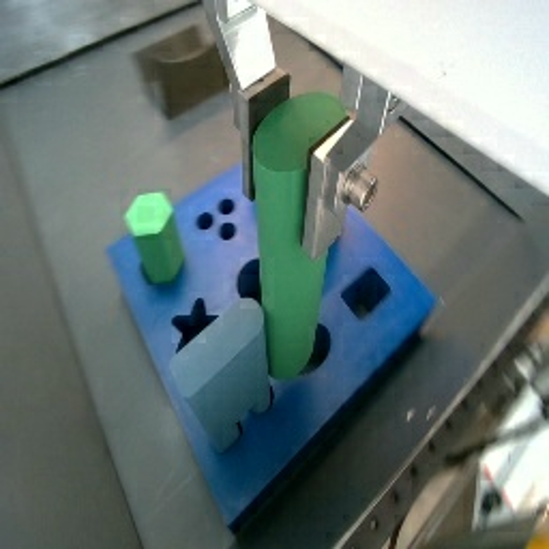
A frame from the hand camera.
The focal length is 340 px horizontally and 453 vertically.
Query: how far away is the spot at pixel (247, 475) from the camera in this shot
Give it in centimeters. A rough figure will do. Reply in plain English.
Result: The camera sees the spot at pixel (247, 475) at a depth of 24 cm.
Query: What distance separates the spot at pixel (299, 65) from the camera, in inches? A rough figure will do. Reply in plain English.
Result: From where the picture was taken, the spot at pixel (299, 65) is about 23 in away.
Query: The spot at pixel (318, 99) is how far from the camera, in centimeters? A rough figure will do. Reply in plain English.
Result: The distance between the lens and the spot at pixel (318, 99) is 14 cm.
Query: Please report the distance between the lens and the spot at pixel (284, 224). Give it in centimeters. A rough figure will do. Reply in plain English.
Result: In camera coordinates, the spot at pixel (284, 224) has a depth of 13 cm.
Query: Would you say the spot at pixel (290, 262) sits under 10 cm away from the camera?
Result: No.
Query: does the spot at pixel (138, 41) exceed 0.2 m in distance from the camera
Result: Yes.
